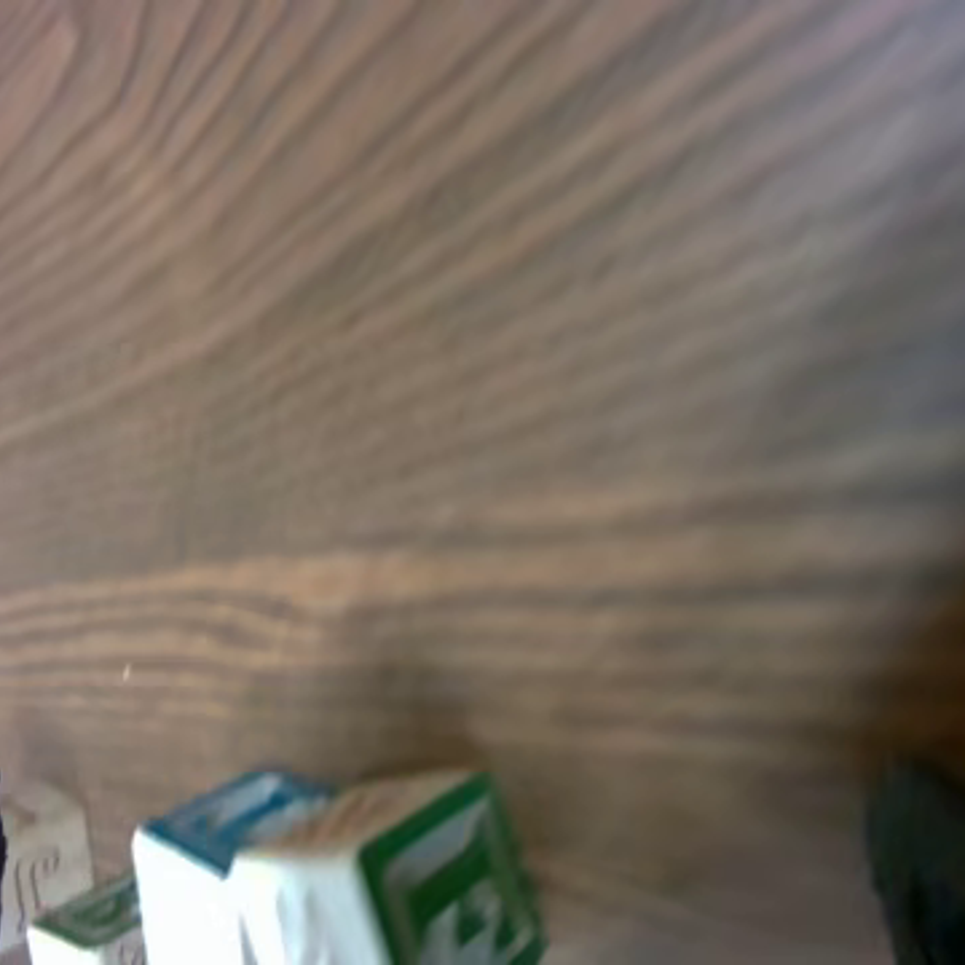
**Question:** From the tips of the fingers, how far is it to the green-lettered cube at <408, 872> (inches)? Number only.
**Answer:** 1.4

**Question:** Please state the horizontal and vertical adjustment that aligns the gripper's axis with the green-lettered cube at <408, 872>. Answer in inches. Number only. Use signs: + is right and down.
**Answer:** (-0.3, 1.2)

